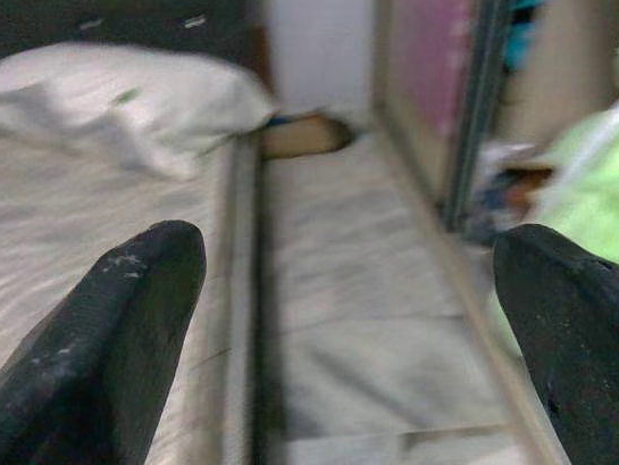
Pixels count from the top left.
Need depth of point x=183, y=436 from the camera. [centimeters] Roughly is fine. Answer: I'd say 47 cm.
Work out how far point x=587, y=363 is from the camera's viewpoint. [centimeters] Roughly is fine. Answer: 7 cm.
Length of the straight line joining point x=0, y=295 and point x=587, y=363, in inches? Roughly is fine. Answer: My estimate is 29 in.
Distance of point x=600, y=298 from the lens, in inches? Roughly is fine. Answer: Approximately 3 in.
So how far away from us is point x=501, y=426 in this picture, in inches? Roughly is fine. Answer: Estimated at 34 in.
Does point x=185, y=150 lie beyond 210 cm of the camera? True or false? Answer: False
